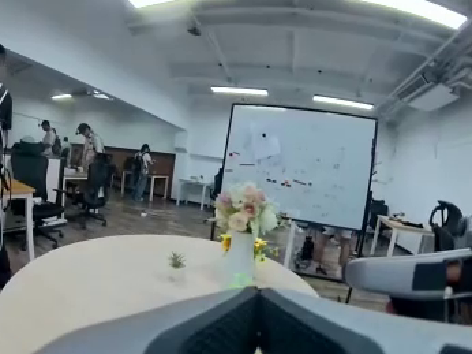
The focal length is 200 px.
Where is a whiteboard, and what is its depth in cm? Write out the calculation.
Position in the image: (311, 160)
Edge pixels: (226, 152), (370, 175)
Span in pixels = sqrt((370 - 226)^2 + (175 - 152)^2) = 146 px
True span ≈ 113.9 cm
Distance = focal length * true span / span in pixels = 200 * 113.9 / 146 = 156.0 cm
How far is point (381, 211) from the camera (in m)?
4.488
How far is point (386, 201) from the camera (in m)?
4.550
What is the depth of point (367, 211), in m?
1.428
